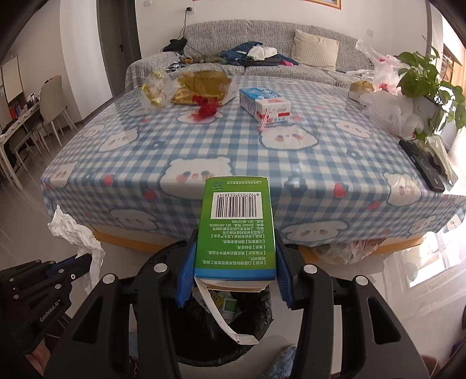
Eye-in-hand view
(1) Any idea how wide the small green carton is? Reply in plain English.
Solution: The real width of the small green carton is roughly 1.8 inches.
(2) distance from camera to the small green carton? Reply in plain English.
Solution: In this image, the depth of the small green carton is roughly 4.1 inches.
